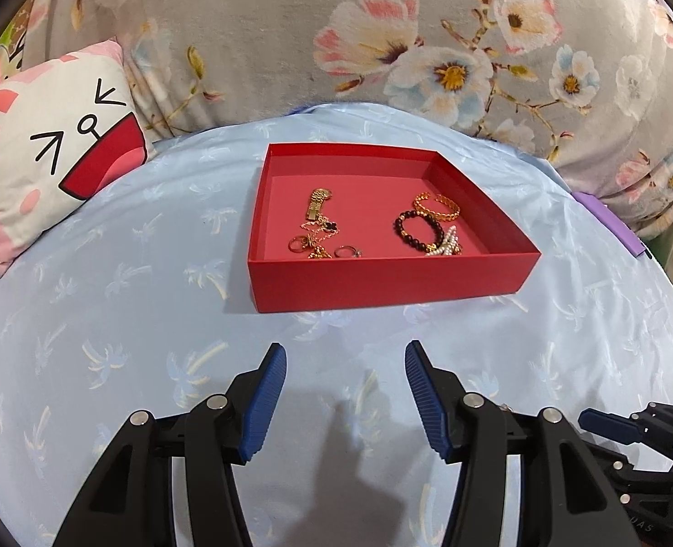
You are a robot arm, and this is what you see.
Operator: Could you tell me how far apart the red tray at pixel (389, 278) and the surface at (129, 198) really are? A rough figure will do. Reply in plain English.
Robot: 36 cm or so.
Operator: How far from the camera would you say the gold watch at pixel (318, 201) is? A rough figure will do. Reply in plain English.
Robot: The depth is 31 cm.
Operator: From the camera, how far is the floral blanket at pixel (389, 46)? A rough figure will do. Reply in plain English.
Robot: Its depth is about 36 cm.
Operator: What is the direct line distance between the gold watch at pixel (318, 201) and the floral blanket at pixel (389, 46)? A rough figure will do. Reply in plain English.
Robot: Looks like 34 cm.
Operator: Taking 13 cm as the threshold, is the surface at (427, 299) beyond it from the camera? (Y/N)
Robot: Y.
